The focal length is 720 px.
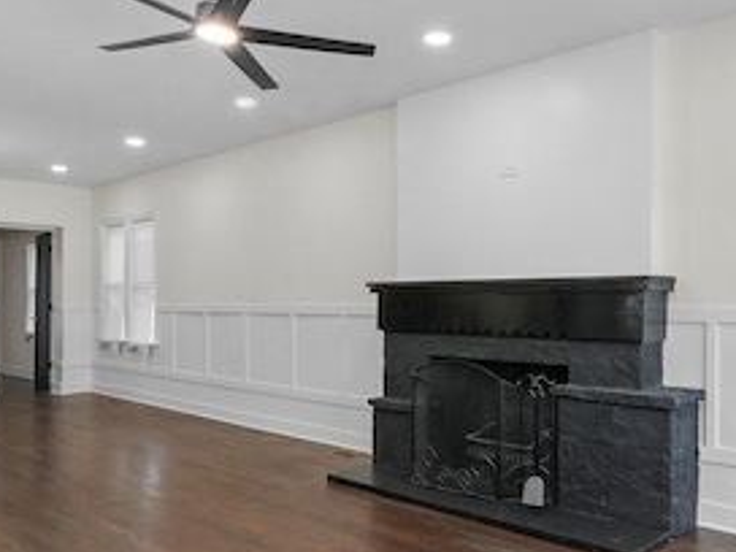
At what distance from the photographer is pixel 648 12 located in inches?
147

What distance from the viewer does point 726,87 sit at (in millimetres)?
3759

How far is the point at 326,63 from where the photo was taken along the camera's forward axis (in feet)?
15.7

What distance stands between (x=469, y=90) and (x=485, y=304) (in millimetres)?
1541

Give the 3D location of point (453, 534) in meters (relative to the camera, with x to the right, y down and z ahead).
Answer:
(0.49, 1.42, 3.88)

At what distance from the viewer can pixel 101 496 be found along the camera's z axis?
4740 millimetres

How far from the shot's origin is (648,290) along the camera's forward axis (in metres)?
3.77

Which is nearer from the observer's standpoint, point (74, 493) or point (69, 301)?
point (74, 493)

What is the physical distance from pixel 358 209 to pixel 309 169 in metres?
0.79

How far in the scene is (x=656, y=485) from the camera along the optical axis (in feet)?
12.1

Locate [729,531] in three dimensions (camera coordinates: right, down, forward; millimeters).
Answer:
(1972, 1387, 3679)

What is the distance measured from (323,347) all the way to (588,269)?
111 inches

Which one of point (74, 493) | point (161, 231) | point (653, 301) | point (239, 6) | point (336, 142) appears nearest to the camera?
point (239, 6)

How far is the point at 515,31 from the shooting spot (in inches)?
161

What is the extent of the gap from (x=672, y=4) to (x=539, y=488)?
9.25 feet

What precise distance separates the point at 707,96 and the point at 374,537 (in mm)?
3028

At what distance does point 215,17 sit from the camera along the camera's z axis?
3152 millimetres

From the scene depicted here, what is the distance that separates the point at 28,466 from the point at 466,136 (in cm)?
405

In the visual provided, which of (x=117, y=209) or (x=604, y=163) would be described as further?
(x=117, y=209)

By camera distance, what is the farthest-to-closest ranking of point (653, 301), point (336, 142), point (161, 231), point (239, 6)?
point (161, 231)
point (336, 142)
point (653, 301)
point (239, 6)

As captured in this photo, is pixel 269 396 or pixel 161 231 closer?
pixel 269 396

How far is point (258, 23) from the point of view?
13.4 feet

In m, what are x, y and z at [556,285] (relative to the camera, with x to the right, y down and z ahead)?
(1.14, 0.06, 4.15)
